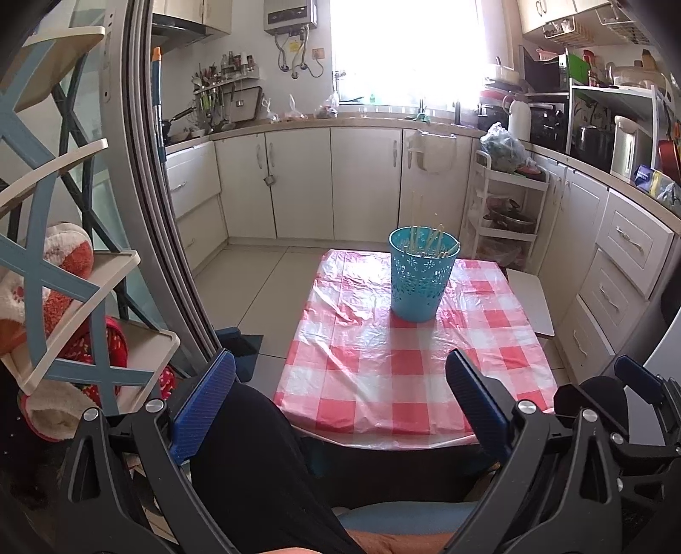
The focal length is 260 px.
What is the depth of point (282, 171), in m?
1.408
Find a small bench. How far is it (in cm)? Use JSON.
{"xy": [426, 375], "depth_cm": 43.0}
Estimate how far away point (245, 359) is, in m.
0.894
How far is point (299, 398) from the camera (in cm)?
39.5
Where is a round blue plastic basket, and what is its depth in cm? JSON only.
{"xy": [422, 277], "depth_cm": 46.5}
